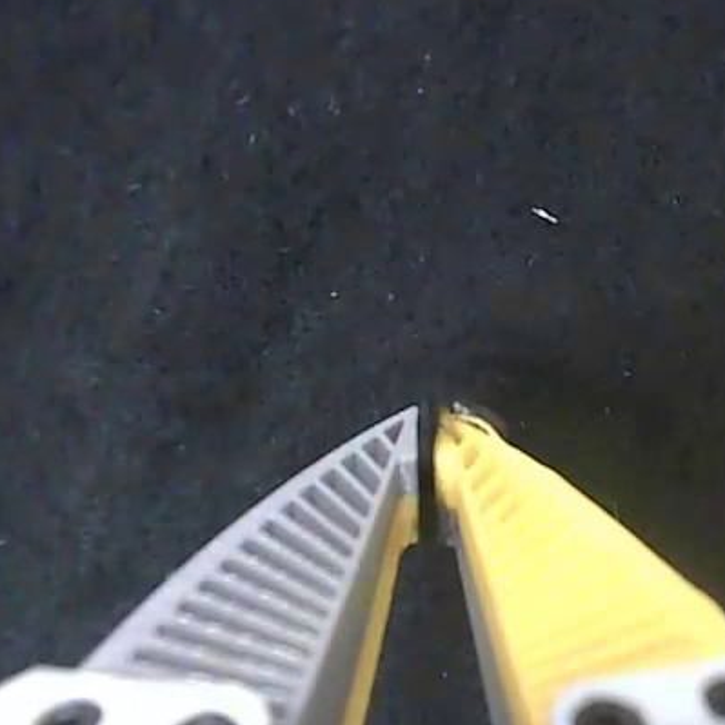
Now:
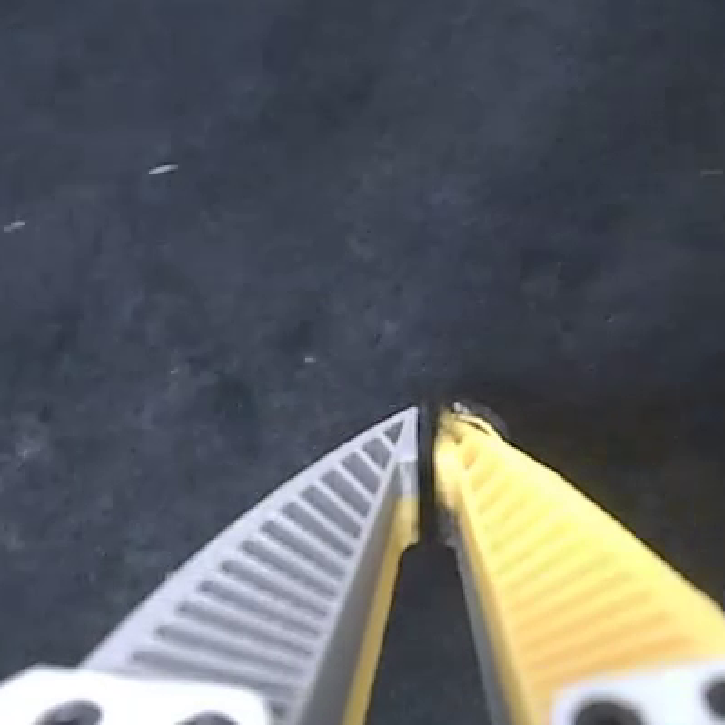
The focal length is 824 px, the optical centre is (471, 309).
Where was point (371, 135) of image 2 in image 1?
[17, 328]
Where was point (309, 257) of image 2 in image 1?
out of view
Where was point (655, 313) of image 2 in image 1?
[312, 430]
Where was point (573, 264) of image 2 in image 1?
[226, 402]
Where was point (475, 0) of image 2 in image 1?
[83, 194]
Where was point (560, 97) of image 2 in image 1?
[178, 259]
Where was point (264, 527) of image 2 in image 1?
on the gripper
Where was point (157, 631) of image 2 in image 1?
on the gripper
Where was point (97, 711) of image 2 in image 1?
on the gripper
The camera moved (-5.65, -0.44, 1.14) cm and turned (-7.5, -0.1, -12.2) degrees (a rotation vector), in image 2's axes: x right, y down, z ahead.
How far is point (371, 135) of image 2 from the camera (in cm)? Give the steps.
Match in image 1: (17, 328)
Lens distortion: small
Without the rotation = (17, 328) rotated by (7.5, 0.1, 12.2) degrees = (31, 123)
Parallax in x = 31 − 371 = -340 px
Pixels from centre = 31 − 471 = -440 px
Depth = (focal length × move right − pixels from centre × move ahead) ÷ parallax = (824 × (-5.65) − (-440) × 1.14) ÷ (-340) = (-4655.6 − (-501.6)) ÷ (-340) = -4154 ÷ (-340) = 12.2 cm
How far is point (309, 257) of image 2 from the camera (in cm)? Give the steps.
Match in image 1: out of view, so can't triangulate
Estimated depth ≈ 12.7 cm
